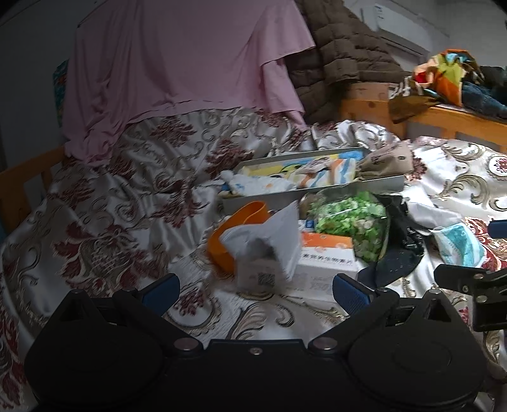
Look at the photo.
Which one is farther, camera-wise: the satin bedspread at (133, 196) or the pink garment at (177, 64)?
The pink garment
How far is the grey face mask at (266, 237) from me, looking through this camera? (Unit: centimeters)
Approx. 18.9 cm
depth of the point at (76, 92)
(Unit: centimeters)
Approx. 78.6 cm
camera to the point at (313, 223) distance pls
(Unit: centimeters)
Approx. 32.9 cm
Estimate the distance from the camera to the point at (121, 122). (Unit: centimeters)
Approx. 87.4 cm
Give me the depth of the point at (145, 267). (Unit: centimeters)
Approx. 25.6 cm
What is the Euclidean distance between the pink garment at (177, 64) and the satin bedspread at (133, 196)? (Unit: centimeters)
Approx. 84.8 cm
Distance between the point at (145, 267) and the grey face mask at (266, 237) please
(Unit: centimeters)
Approx. 16.0 cm
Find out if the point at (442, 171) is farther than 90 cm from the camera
No
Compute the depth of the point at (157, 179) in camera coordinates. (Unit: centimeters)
Approx. 55.7 cm
